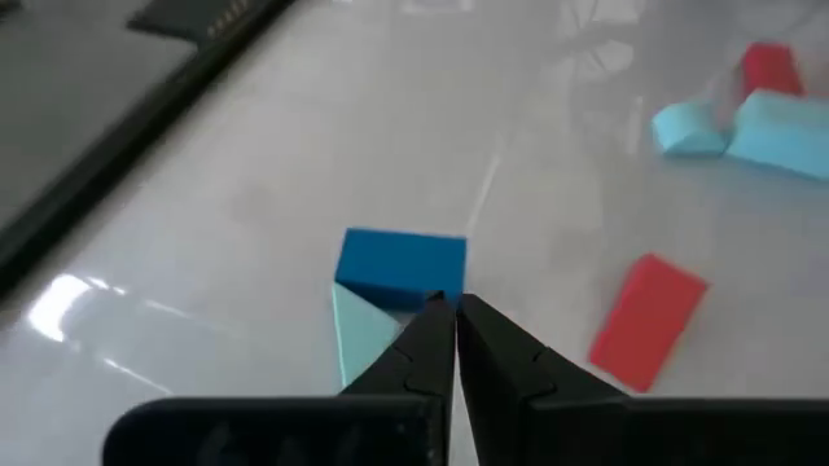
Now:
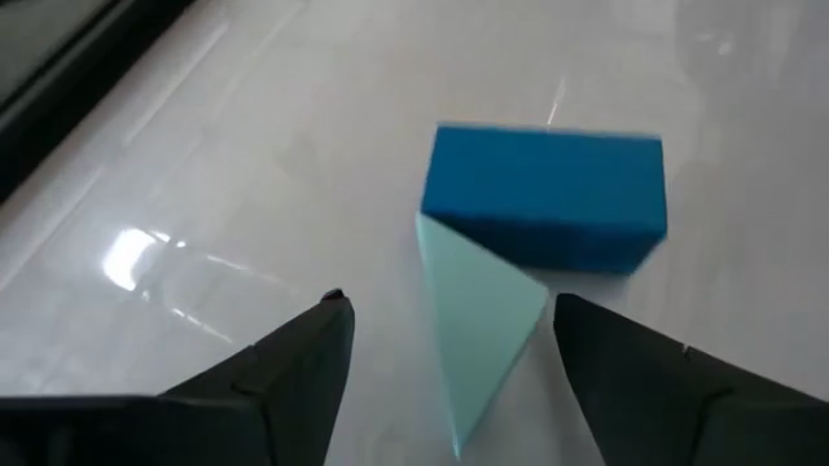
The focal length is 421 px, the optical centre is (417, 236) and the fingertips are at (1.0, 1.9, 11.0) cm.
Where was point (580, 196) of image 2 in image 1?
[422, 271]
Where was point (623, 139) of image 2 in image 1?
[447, 238]
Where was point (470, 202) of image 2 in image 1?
[363, 275]
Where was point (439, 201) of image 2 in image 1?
[346, 274]
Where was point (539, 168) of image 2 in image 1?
[402, 255]
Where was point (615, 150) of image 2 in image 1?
[442, 245]
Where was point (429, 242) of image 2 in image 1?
[338, 298]
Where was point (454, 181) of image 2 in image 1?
[355, 262]
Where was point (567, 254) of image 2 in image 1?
[412, 306]
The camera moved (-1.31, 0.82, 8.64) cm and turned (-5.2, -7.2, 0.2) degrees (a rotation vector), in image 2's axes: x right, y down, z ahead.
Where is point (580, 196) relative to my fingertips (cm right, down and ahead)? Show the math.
Match in image 1: (422, 271)
Lens distortion: small
Corrected for the turn = (422, 271) rotated by (5.2, 7.2, -0.2) degrees = (475, 233)
Parallax in x = 475 − 580 = -105 px
Pixels from centre = 475 − 417 = 58 px
Depth = (focal length × move right − pixels from centre × move ahead) / parallax = (421 × (-1.31) − 58 × 8.64) / (-105) = (-551.51 − 501.12) / (-105) = -1052.63 / (-105) = 10.0 cm
Right of the camera = (x − centre x) × depth / focal length = (580 − 417) × 10.0 / 421 = 3.9 cm
Down from the camera = (y − centre y) × depth / focal length = (196 − 236) × 10.0 / 421 = -1.0 cm
From the fingertips = (right, down, depth) − fingertips = (3.9, -1.0, 10.0) − (1.0, 1.9, 11.0) = (2.9, -2.9, -1.0) cm
Would the fingertips close on that exact spot? no
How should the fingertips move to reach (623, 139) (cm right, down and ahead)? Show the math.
Match in image 1: (447, 238)
Lens distortion: small
Corrected for the turn = (447, 238) rotated by (5.2, 7.2, -0.2) degrees = (501, 199)
Parallax in x = 501 − 623 = -122 px
Pixels from centre = 501 − 417 = 84 px
Depth = (focal length × move right − pixels from centre × move ahead) / parallax = (421 × (-1.31) − 84 × 8.64) / (-122) = (-551.51 − 725.76) / (-122) = -1277.27 / (-122) = 10.5 cm
Right of the camera = (x − centre x) × depth / focal length = (623 − 417) × 10.5 / 421 = 5.1 cm
Down from the camera = (y − centre y) × depth / focal length = (139 − 236) × 10.5 / 421 = -2.4 cm
From the fingertips = (right, down, depth) − fingertips = (5.1, -2.4, 10.5) − (1.0, 1.9, 11.0) = (4.1, -4.3, -0.5) cm
Would the fingertips close on that exact spot? no
